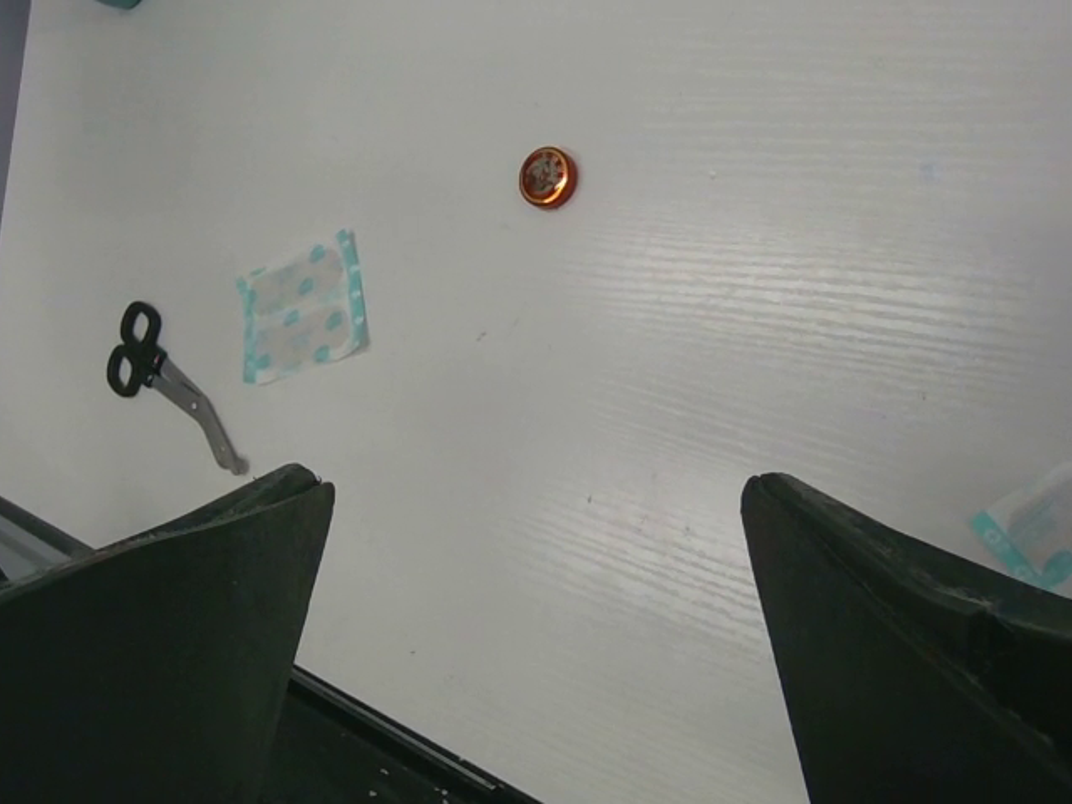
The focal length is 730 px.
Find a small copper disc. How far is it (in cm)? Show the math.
Location: (548, 168)
Edges: (548, 148), (548, 208)
Size in pixels = 208 − 148 = 60 px
Physical size ≈ 2.6 cm
Distance = focal length × physical size / size in pixels = 730 × 2.6 / 60 = 31.6 cm
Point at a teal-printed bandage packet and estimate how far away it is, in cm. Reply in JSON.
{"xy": [302, 293], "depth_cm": 39.0}
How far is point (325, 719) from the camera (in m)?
0.374
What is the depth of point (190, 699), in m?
0.094
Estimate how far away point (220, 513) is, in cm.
11.3
